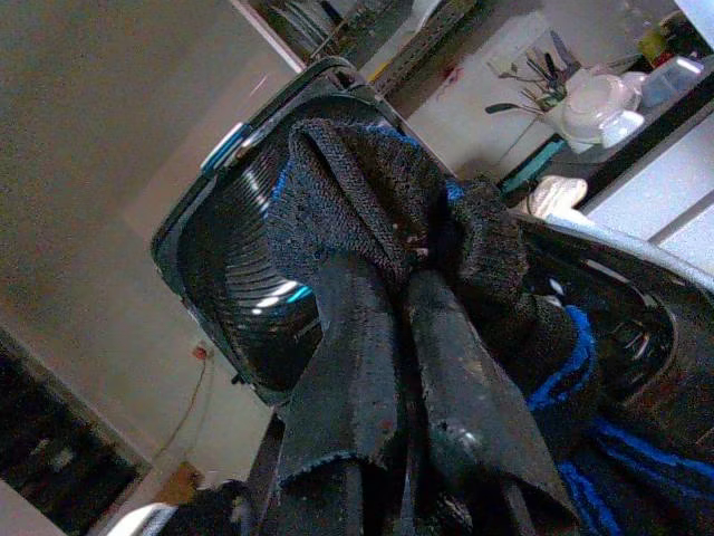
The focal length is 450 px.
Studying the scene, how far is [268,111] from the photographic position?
757 mm

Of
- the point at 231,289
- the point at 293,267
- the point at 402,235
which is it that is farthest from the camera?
the point at 231,289

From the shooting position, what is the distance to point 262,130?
0.753 metres

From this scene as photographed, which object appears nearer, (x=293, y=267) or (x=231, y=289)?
(x=293, y=267)

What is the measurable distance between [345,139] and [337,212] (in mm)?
20

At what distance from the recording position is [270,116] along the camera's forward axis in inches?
29.72

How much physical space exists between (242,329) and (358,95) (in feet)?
1.386

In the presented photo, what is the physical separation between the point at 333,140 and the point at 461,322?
0.058 meters

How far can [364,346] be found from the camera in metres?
0.065

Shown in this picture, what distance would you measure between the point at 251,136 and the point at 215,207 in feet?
0.444

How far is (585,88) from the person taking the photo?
3.790 ft

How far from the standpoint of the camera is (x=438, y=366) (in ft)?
0.207

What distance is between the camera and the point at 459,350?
0.066 metres

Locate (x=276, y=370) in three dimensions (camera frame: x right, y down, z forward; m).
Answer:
(-0.128, 0.178, 0.739)

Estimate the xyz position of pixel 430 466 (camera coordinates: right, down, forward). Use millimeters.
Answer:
(10, 28, 61)

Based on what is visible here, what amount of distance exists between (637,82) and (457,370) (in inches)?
51.68

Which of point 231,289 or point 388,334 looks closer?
point 388,334

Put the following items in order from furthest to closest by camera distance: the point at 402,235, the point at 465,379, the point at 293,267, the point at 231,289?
the point at 231,289, the point at 293,267, the point at 402,235, the point at 465,379

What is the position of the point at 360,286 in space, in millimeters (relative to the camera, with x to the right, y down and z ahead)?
(1, 5, 85)

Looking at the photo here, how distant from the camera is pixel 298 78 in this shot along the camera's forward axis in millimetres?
743

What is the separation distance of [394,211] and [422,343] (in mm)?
44

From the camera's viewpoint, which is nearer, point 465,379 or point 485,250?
point 465,379

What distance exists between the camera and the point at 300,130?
4.68 inches
